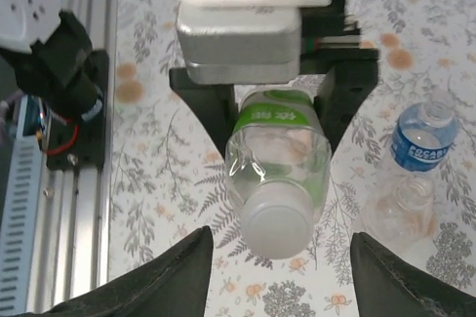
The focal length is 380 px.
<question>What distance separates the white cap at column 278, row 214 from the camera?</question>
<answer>Roughly 165 millimetres.</answer>
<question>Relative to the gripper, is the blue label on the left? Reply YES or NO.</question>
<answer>NO.</answer>
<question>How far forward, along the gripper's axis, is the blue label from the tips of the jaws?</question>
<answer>Roughly 205 millimetres.</answer>
